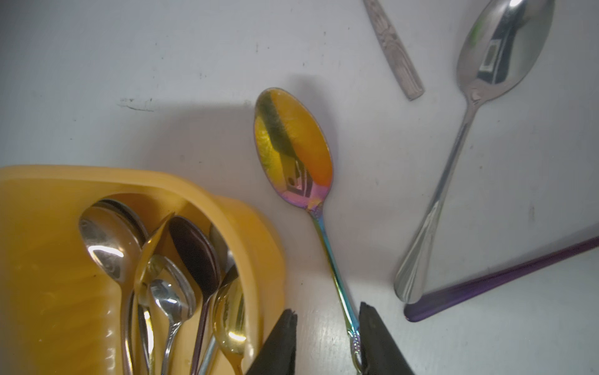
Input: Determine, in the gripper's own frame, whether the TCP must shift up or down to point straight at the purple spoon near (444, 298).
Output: In gripper coordinates, pointing straight at the purple spoon near (444, 298) requires the gripper to move down.
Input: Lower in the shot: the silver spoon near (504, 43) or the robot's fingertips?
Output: The robot's fingertips are lower in the shot.
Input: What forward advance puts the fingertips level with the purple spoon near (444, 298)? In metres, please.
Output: The fingertips would come level with the purple spoon near (444, 298) after a forward move of 0.026 metres.
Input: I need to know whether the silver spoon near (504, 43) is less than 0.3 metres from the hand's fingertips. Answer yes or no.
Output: yes
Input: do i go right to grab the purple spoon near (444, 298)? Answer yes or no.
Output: yes
